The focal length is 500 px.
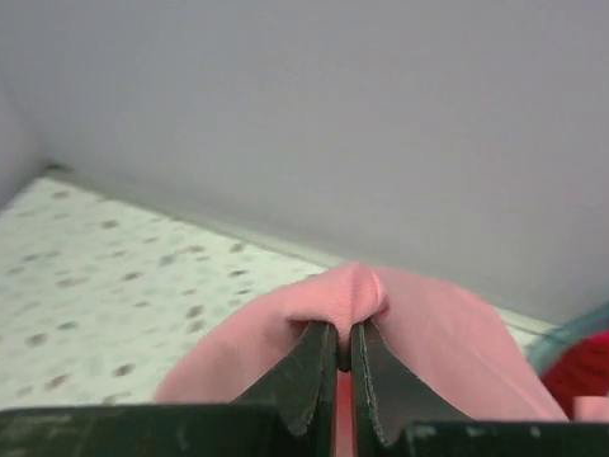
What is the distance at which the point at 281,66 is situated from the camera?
1.824ft

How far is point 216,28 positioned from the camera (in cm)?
55.9

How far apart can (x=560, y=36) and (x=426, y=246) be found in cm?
30.9

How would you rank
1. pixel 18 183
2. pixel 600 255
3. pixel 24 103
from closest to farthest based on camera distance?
pixel 600 255, pixel 24 103, pixel 18 183

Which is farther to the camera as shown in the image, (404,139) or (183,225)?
(183,225)

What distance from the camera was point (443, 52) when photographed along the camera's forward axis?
0.466 metres

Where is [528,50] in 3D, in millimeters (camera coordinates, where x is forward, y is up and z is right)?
(430, 156, 196)

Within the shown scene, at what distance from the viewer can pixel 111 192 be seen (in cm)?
84.2

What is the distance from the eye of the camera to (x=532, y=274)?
0.604m

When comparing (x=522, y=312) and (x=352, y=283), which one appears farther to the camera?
(x=522, y=312)

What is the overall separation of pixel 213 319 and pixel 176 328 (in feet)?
0.159

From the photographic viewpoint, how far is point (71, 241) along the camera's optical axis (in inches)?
30.53

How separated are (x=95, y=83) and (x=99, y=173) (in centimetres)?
19.4

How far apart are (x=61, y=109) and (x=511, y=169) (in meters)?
0.648

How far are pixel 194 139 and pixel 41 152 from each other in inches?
14.14

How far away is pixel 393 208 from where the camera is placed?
2.061 feet

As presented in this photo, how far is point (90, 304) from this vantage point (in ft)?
2.292

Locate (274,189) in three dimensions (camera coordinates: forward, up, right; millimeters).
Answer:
(701, 52, -40)

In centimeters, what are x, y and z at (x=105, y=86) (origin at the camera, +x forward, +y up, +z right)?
(70.4, 18.8, -26.4)

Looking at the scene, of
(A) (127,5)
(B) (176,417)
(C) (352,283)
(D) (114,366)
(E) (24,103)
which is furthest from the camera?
(E) (24,103)

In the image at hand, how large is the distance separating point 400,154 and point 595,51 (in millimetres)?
220

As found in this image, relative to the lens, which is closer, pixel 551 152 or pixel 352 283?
pixel 352 283

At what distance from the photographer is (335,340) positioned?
11.7cm
